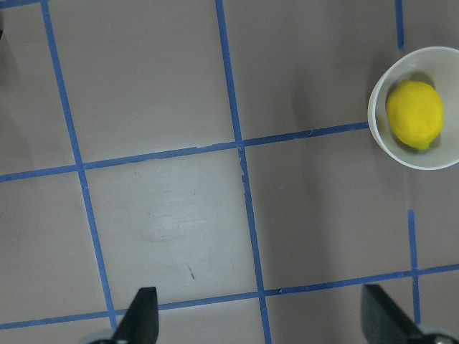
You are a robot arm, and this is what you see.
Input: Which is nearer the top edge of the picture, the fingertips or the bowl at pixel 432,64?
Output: The bowl at pixel 432,64 is closer to the top edge than the fingertips.
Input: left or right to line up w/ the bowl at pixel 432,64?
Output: Relative to the gripper, the bowl at pixel 432,64 is on the right.
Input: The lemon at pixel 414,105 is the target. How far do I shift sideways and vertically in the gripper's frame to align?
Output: The sideways and vertical offset from the gripper's axis to the lemon at pixel 414,105 is 22 cm to the right and 11 cm up.
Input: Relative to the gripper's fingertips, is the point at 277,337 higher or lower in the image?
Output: The point at 277,337 is lower in the image.
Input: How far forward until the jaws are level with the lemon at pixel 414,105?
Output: The along-axis distance from the fingertips to the lemon at pixel 414,105 works out to 28 cm.
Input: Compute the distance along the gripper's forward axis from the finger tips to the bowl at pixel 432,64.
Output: Along the tool axis, the bowl at pixel 432,64 sits beyond the tool tip by 30 cm.
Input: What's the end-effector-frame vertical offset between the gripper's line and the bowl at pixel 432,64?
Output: In the wrist view, the vertical jog that puts the tool tip in line with the bowl at pixel 432,64 is 17 cm up.
